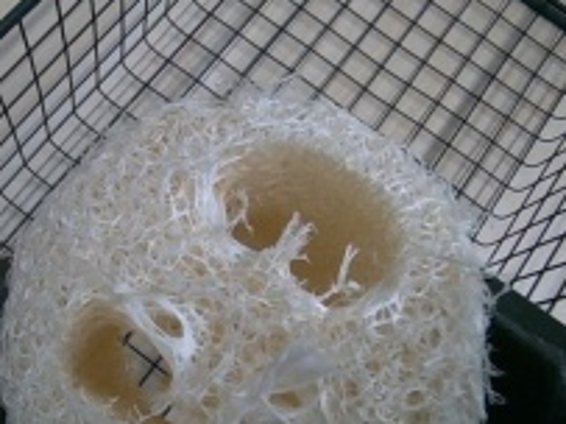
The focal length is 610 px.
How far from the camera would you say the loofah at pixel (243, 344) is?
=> It's 6.0 centimeters away.
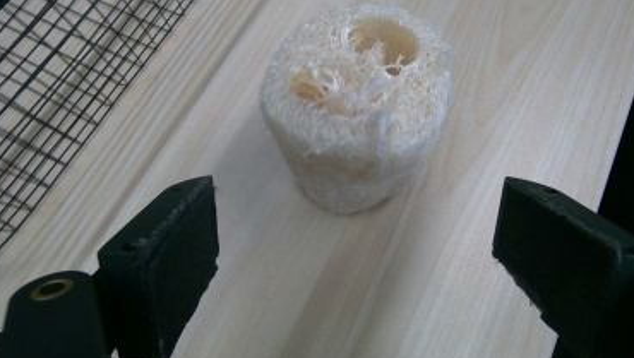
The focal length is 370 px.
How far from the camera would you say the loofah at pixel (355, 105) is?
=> It's 10.9 centimeters away.
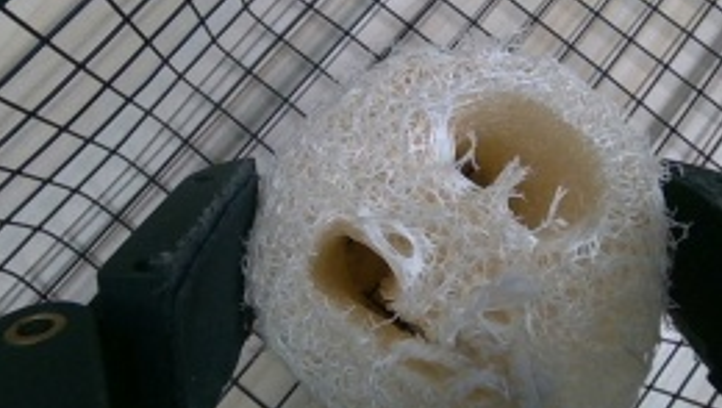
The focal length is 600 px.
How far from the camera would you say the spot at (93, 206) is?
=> It's 16.5 centimeters away.
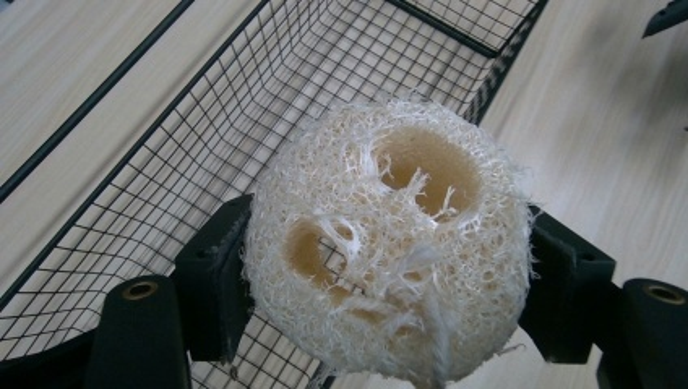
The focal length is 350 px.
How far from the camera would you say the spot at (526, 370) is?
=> It's 24.0 centimeters away.
